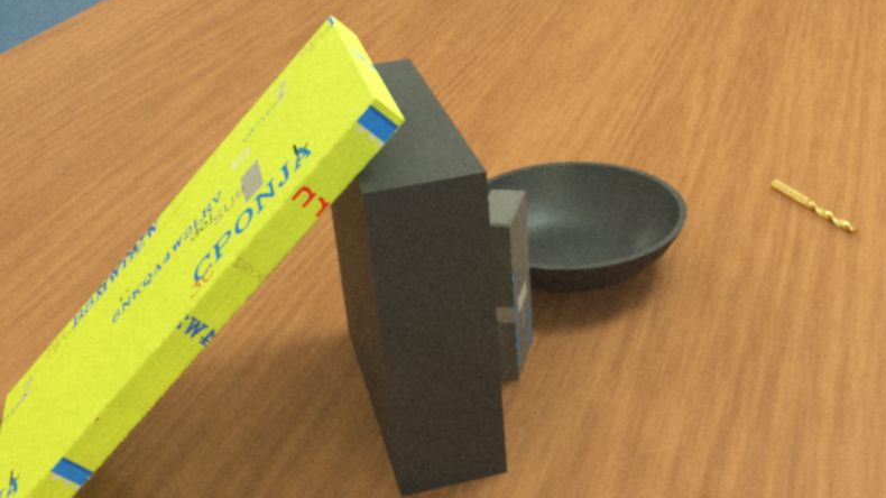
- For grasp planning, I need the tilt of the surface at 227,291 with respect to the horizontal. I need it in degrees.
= 90
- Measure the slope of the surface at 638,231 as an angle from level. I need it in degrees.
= 39
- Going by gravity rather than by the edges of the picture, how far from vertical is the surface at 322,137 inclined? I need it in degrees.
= 48
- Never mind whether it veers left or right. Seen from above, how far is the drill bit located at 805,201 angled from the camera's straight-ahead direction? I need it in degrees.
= 20
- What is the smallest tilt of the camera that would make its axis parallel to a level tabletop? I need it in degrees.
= 29
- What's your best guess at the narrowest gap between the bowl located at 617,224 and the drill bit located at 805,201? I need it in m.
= 0.07
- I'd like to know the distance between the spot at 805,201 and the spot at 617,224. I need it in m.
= 0.09
